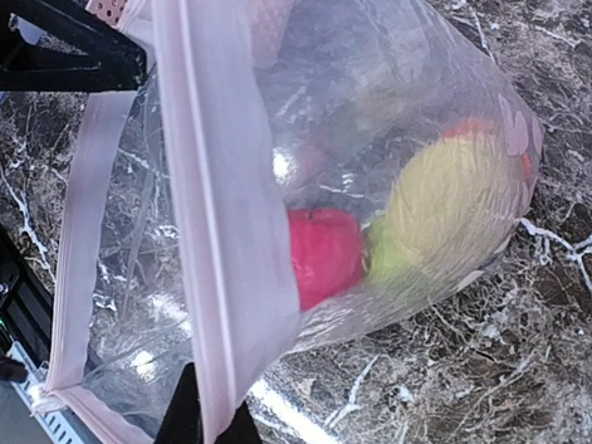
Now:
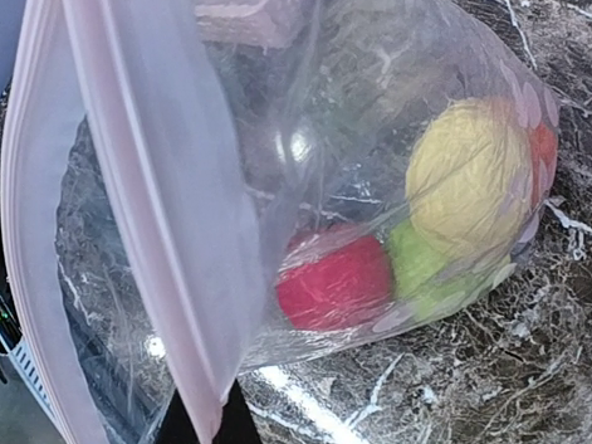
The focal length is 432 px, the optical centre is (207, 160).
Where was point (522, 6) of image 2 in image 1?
[491, 29]
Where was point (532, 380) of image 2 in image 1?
[503, 378]
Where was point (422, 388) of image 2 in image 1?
[398, 387]
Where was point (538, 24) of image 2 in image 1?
[507, 46]
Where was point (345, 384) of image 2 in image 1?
[324, 384]
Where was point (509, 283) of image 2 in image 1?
[478, 287]
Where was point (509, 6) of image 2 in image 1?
[480, 29]
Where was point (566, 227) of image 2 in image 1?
[532, 234]
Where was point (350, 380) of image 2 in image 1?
[329, 380]
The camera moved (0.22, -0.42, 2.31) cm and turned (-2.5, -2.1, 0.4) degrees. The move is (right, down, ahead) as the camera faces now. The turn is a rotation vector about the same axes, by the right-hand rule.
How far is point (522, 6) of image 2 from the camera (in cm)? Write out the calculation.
Match in image 1: (491, 29)
Lens distortion: too large to triangulate
Estimated depth ≈ 28.1 cm
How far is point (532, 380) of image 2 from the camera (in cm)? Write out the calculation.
Match in image 1: (503, 378)
Lens distortion: too large to triangulate
Estimated depth ≈ 21.5 cm
